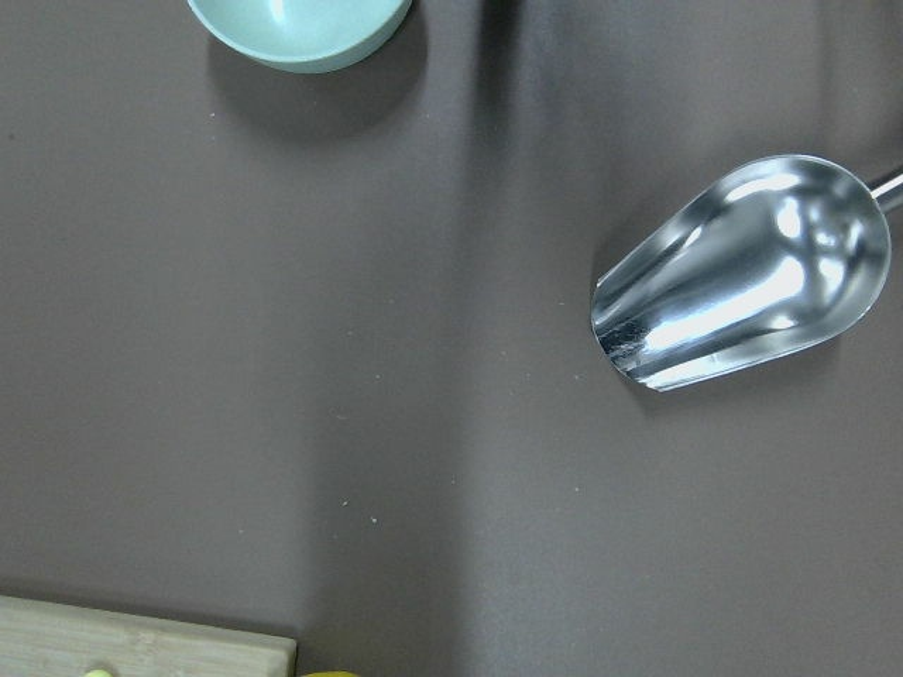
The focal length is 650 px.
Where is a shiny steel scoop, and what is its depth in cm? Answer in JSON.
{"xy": [772, 261], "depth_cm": 34.8}
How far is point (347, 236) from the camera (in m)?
0.390
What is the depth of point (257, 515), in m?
0.386
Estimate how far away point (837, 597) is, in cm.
35.9
